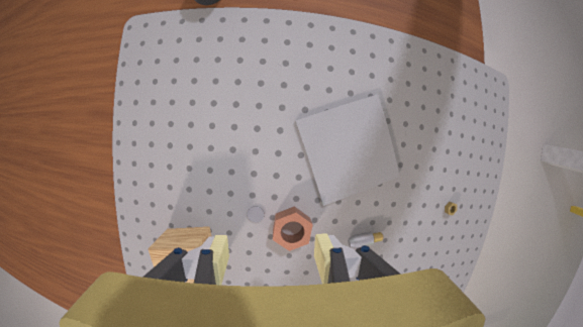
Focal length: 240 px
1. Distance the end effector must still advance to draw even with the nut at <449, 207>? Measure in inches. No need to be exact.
Looks like 4 in.
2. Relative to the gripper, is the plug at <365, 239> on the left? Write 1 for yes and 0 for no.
0
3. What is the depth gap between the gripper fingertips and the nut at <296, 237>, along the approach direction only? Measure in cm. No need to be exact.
Around 11 cm to go.
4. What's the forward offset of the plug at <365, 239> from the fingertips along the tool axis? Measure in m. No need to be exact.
Roughly 0.11 m.
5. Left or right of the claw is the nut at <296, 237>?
From what I can see, right.
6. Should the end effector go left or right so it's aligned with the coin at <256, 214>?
Left, as far as I can tell.
